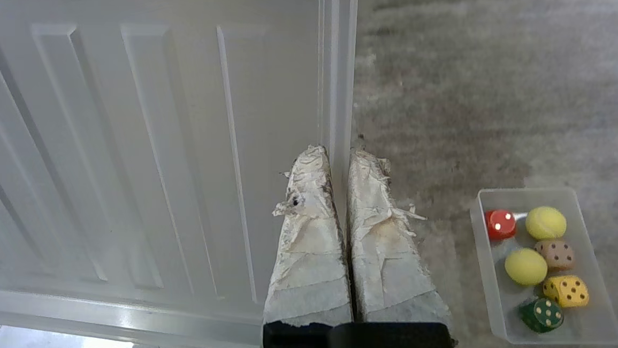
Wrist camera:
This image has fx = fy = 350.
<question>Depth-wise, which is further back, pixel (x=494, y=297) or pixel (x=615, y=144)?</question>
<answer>pixel (x=615, y=144)</answer>
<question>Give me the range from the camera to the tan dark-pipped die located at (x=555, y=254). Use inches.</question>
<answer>24.3</answer>
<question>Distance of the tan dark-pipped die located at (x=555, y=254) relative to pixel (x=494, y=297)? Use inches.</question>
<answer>5.7</answer>
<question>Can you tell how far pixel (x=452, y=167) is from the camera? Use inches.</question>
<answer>29.9</answer>
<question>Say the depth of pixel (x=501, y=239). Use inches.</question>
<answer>26.0</answer>
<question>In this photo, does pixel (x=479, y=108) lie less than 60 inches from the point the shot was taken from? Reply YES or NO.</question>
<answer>YES</answer>
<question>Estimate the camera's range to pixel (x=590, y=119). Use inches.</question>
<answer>30.8</answer>
